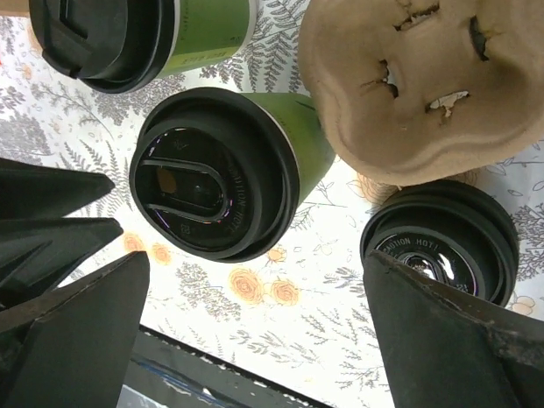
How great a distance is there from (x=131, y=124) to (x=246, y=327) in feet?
0.747

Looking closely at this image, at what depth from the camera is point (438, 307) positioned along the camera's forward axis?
0.088 m

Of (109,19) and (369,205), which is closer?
(109,19)

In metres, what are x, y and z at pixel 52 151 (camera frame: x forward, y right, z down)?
(0.432, -0.258, -0.061)

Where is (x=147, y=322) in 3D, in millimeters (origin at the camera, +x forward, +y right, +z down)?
(458, -154, 146)

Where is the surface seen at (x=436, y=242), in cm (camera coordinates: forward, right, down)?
(21.1, 9.0, 2.1)

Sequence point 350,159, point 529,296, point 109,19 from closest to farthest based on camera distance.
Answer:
point 109,19 < point 350,159 < point 529,296

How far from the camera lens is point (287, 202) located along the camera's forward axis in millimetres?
181

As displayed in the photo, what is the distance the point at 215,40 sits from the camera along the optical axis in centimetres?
22.4

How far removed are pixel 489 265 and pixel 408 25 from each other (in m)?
0.133

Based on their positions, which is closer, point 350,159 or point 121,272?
point 121,272

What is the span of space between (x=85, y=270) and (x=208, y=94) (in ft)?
1.337

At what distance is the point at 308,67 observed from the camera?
19.4 centimetres

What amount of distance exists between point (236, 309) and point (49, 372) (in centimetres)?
30.8

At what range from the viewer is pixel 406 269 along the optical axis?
0.117 m

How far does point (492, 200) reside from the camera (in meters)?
0.224

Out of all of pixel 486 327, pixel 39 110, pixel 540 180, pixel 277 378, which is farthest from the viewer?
pixel 39 110

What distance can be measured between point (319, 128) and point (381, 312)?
0.128 metres

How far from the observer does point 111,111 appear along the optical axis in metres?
0.363

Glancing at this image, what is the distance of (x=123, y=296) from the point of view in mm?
118

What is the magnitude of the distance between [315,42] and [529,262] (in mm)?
186

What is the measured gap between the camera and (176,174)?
18.8cm

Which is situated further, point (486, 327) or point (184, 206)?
point (184, 206)
